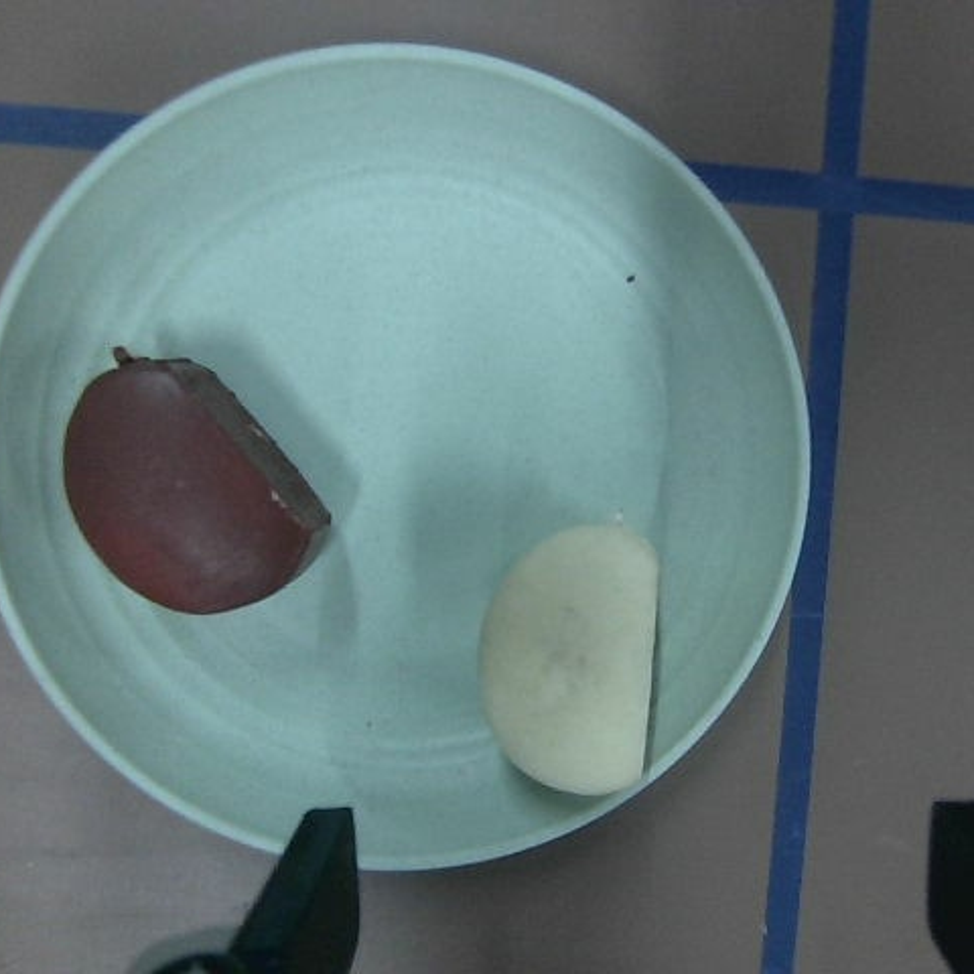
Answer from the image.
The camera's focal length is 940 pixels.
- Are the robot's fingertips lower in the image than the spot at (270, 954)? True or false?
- False.
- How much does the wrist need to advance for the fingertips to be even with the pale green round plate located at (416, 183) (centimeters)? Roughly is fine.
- Something like 9 centimeters.
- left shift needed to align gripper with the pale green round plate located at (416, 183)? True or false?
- True
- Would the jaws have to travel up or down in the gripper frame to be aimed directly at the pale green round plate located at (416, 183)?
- It's up in the gripper's frame.
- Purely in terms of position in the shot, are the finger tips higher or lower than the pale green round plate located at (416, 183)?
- In the shot, the finger tips appear lower than the pale green round plate located at (416, 183).
